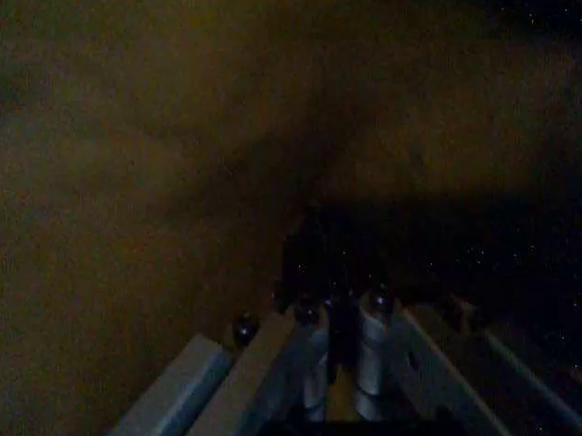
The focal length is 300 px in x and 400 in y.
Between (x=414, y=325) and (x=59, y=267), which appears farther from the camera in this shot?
(x=59, y=267)

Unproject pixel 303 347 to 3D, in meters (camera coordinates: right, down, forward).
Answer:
(0.004, 0.027, 0.083)

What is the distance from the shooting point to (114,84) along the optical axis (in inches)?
5.58

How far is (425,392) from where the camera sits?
0.073 m

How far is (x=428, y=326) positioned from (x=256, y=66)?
0.113m

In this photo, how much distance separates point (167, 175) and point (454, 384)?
140mm

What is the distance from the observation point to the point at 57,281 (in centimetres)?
15.2

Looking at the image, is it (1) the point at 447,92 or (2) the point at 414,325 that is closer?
(2) the point at 414,325

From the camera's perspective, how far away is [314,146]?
0.153 metres

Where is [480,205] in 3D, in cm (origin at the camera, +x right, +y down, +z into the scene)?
(9.9, -0.5, 15.6)

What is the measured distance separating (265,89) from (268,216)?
0.159ft

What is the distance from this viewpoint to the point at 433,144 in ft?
0.501

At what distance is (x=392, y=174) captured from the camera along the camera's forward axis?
0.156 metres

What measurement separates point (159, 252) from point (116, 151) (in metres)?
0.044

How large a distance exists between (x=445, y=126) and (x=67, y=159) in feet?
0.624

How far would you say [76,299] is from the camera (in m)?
0.155

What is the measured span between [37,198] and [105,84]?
5.6cm

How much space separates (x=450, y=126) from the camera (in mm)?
151

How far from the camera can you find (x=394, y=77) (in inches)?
5.77

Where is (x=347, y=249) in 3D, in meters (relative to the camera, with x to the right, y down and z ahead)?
(0.022, 0.009, 0.119)
